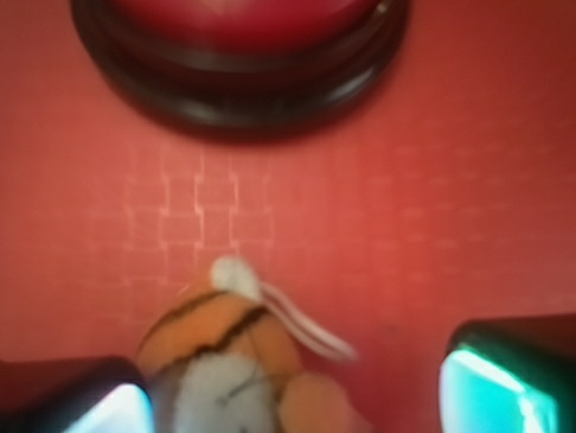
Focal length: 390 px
distance from camera to the tiger at x=244, y=408 in mm? Roughly is fine. 58 millimeters.
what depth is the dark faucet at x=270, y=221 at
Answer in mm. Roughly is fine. I can't answer that: there isn't a dark faucet in the photo.
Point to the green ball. No green ball in view, so I can't say.
